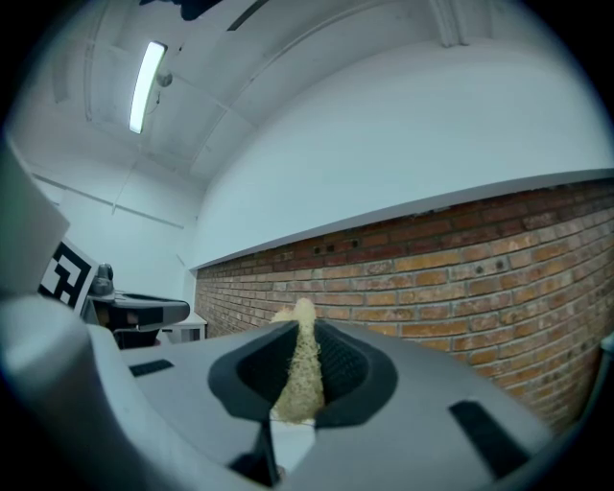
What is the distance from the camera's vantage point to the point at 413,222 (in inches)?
18.66

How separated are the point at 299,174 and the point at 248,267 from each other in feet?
2.436

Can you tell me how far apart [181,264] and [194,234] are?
1.747 ft

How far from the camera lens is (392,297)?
1.514 feet

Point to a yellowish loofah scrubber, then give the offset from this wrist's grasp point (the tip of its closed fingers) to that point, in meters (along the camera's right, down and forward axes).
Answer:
(304, 373), offset (0.004, 0.040, -0.019)

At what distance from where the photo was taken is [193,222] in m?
2.133

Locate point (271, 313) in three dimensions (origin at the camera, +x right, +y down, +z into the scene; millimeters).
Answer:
(-218, 383, 795)

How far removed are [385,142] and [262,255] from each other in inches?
36.40

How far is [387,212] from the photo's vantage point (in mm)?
443

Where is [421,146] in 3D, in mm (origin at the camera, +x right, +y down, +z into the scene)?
(394, -354, 367)

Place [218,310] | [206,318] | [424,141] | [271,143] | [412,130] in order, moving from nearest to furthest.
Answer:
1. [424,141]
2. [412,130]
3. [271,143]
4. [218,310]
5. [206,318]

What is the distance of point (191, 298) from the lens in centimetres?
182.4

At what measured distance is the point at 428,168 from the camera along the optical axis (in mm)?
348

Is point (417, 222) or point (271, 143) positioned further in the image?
point (271, 143)

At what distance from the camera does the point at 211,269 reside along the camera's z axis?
1.539 m

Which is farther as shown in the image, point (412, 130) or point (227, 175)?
point (227, 175)

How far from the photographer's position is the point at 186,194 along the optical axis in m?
2.084

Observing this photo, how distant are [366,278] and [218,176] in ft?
8.160
